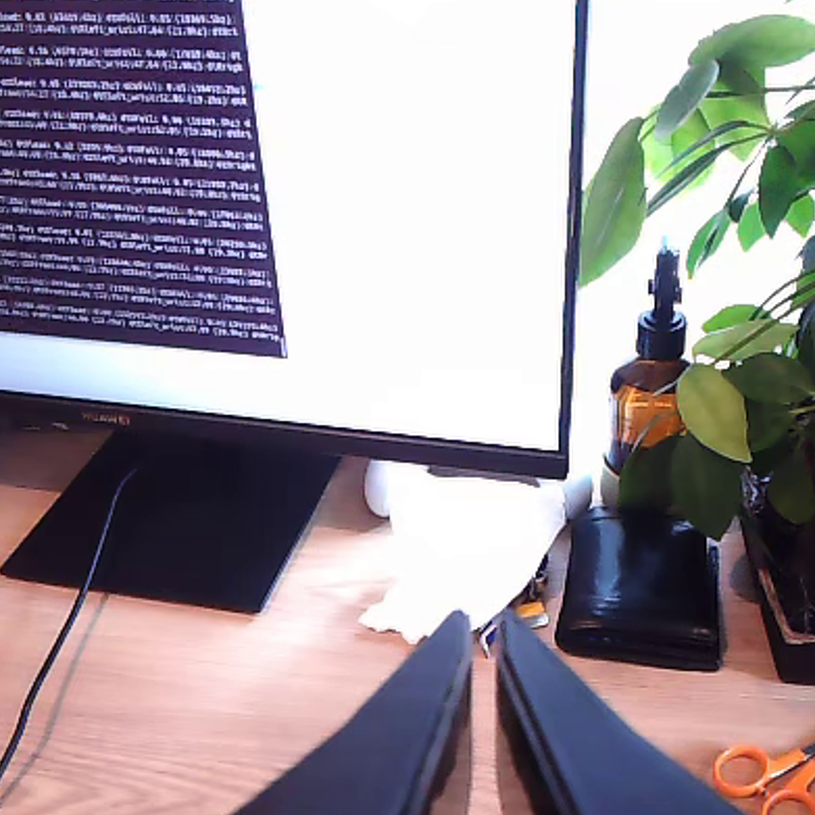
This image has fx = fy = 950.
Question: How far do you reckon the monitor @ (238,190) is from the black pouch @ (643,576)? Reply in plain English.
Answer: It comes to 12.4 in.

Question: Would you say the black pouch is wider than 7 in?
Answer: No

